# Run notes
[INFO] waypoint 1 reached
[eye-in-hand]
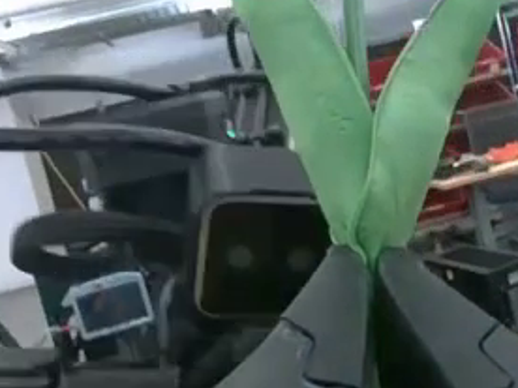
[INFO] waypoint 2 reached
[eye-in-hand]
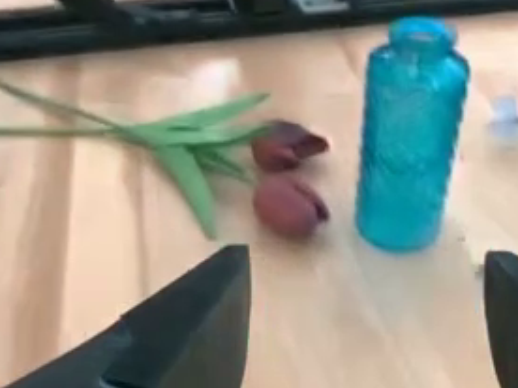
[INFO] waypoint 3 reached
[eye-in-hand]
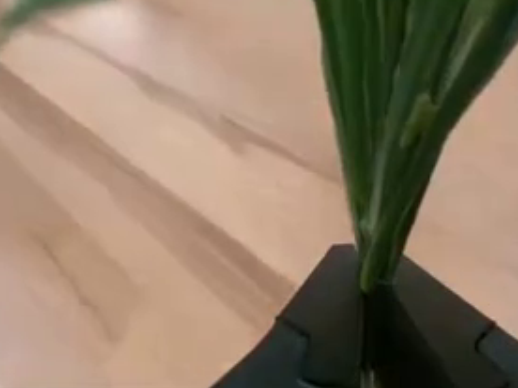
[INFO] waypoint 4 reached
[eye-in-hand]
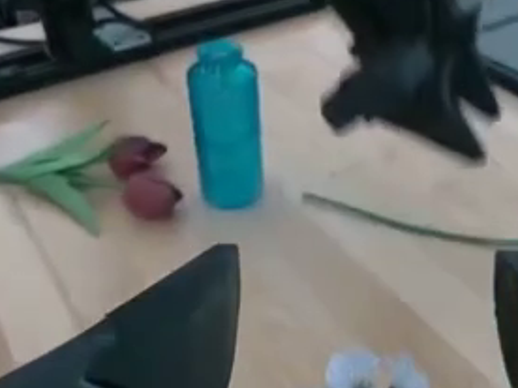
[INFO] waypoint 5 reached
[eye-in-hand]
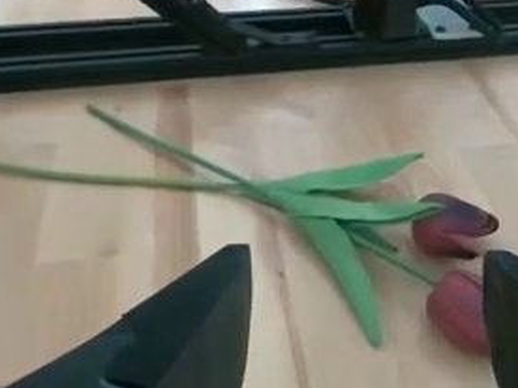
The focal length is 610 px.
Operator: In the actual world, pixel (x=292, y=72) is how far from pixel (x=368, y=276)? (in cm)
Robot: The real-world distance between pixel (x=292, y=72) and pixel (x=368, y=276) is approximately 21.7 centimeters.
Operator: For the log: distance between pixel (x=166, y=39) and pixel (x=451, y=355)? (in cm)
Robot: The distance from pixel (x=166, y=39) to pixel (x=451, y=355) is 34.2 centimeters.
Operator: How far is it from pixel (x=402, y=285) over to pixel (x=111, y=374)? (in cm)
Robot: Pixel (x=402, y=285) and pixel (x=111, y=374) sit about 29.4 centimeters from each other.
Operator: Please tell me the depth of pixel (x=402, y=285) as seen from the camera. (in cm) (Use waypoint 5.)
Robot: The camera is separated from pixel (x=402, y=285) by 34.0 centimeters.
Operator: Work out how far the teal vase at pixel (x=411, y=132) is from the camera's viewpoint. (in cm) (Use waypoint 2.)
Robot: Looking through the camera, the teal vase at pixel (x=411, y=132) is about 30.7 centimeters away.
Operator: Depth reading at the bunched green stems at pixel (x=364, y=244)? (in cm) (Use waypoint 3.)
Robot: The bunched green stems at pixel (x=364, y=244) sits 9.4 centimeters from the camera.
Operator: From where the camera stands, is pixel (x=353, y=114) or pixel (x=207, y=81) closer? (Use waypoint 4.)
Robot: The nearer to the camera, of pixel (x=353, y=114) and pixel (x=207, y=81), is pixel (x=353, y=114).
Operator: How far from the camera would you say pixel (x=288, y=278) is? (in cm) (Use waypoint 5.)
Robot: Pixel (x=288, y=278) sits 34.7 centimeters from the camera.
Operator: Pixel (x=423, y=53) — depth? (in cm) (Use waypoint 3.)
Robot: The z-distance from the camera to pixel (x=423, y=53) is 7.9 centimeters.
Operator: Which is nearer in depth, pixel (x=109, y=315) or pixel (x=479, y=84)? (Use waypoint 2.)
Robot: For pixel (x=109, y=315) versus pixel (x=479, y=84), closer to the camera is pixel (x=109, y=315).
